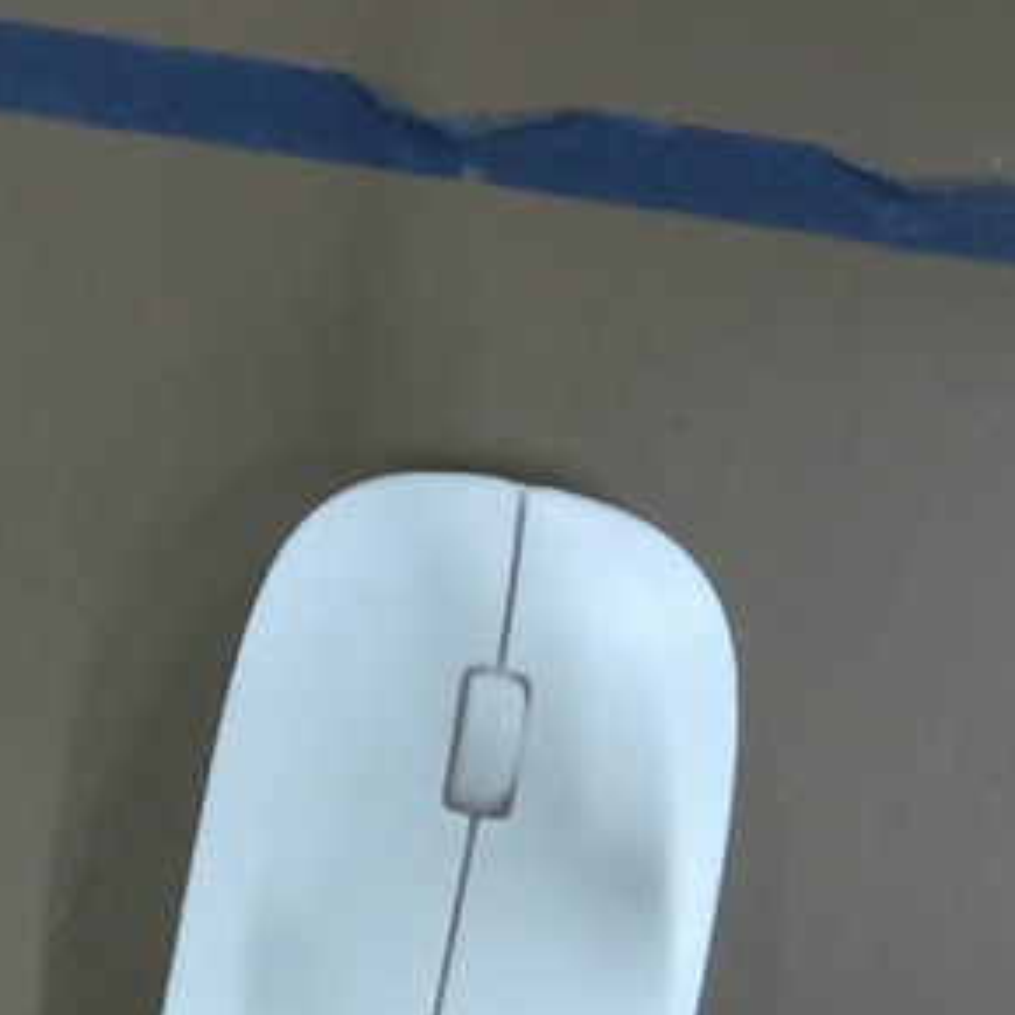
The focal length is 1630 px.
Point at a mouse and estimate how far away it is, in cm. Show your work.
Position in the image: (446, 918)
Edge pixels: (187, 893), (699, 992)
Size in the image = sqrt((699 - 187)^2 + (992 - 893)^2) = 521 px
Real size: about 5.7 cm
Depth = focal length * real size / size in the image = 1630 * 5.7 / 521 = 17.8 cm
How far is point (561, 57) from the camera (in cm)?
18.4
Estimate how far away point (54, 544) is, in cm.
19.0
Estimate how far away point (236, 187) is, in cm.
18.5
